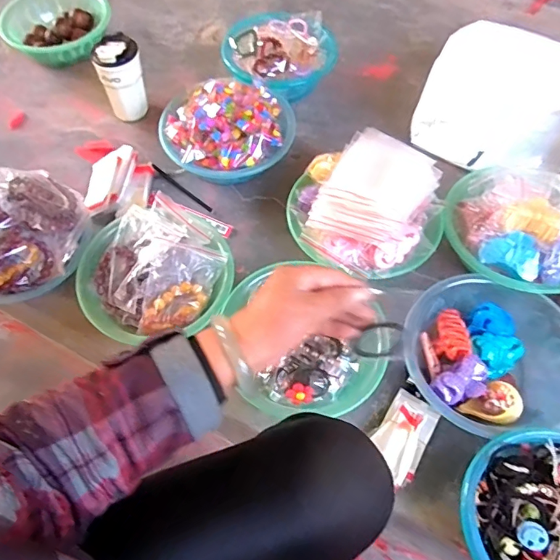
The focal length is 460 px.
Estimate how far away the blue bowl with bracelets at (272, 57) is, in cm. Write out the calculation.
Edges: (220, 54), (338, 54)
Physical span: about 24.3 cm
Apparent span = 338 - 220 = 118 px
Distance = focal length * physical span / apparent span = 460 * 24.3 / 118 = 94.7 cm
